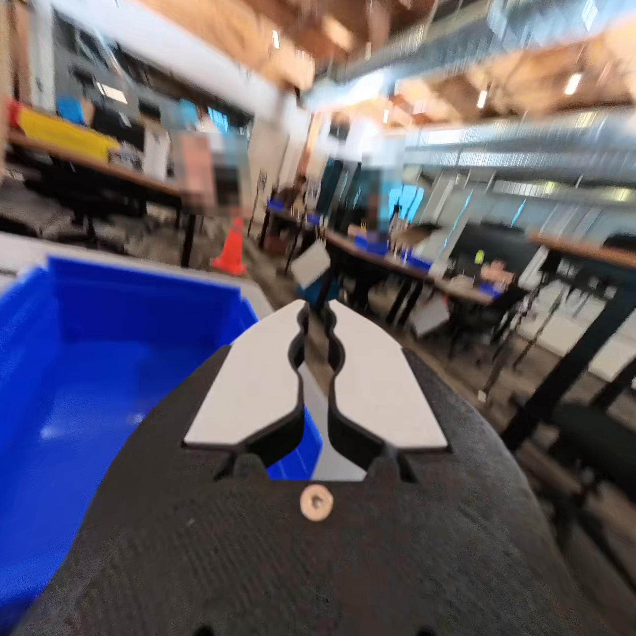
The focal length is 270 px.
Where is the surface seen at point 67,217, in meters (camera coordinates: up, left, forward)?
(1.029, 2.560, 2.723)

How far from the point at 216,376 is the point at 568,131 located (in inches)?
208.71

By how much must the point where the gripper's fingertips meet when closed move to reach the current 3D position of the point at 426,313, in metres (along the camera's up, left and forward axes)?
(0.048, -1.232, 2.892)

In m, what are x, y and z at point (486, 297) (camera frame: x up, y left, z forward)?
(0.226, -1.862, 2.956)

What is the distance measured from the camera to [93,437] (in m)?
0.237

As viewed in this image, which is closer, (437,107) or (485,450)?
(485,450)

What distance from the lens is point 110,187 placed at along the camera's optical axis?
1505mm

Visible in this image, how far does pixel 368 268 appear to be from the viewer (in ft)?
7.573

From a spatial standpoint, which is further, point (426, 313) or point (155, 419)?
point (426, 313)

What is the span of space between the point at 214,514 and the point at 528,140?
565.3 centimetres

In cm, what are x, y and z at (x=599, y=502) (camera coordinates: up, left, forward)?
(-109.8, -167.8, 159.3)

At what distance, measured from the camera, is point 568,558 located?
3.789 feet

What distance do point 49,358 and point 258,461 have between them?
35.2cm

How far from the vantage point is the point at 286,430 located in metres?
0.071

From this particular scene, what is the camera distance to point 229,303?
0.400 m

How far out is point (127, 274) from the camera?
0.328 m

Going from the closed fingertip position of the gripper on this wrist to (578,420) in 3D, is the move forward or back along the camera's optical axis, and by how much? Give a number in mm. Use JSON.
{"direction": "forward", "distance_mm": 950}

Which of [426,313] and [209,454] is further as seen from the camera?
[426,313]

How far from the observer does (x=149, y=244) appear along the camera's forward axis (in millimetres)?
2823

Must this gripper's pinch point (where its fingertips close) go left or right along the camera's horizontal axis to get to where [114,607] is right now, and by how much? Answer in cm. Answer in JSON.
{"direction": "left", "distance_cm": 2.9}

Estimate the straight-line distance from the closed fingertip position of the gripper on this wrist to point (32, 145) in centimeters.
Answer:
178.5

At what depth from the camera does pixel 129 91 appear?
14.872 feet

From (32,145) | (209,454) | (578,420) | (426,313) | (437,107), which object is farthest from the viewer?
(437,107)

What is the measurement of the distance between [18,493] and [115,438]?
0.063m

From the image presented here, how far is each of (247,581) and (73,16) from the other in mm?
8117

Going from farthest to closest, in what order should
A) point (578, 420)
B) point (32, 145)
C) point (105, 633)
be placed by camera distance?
point (32, 145) → point (578, 420) → point (105, 633)

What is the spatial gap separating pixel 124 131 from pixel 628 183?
262.61 inches
